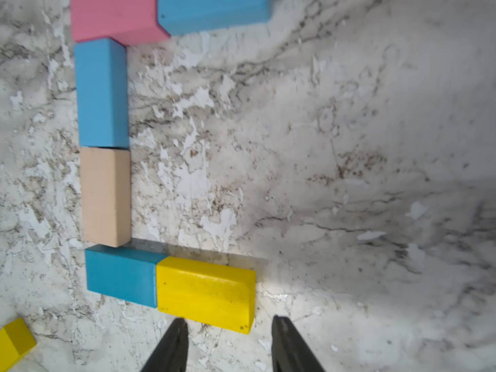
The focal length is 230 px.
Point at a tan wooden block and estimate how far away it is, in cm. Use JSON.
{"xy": [105, 195], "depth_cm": 14.7}
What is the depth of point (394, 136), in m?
0.106
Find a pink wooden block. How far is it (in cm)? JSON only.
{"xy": [116, 19], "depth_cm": 12.7}
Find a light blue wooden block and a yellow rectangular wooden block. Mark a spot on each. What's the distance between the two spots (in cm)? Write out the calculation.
Light blue wooden block: pixel (102, 93), depth: about 13.8 cm
Yellow rectangular wooden block: pixel (206, 293), depth: about 13.2 cm
Offset across the image: about 12.7 cm
Depth offset = 13.8 - 13.2 = 0.6 cm
Straight-line distance = sqrt(offset across the image^2 + depth offset^2) = sqrt(12.7^2 + 0.6^2) = 12.7 cm
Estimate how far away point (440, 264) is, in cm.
10.7
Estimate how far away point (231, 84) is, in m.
0.126
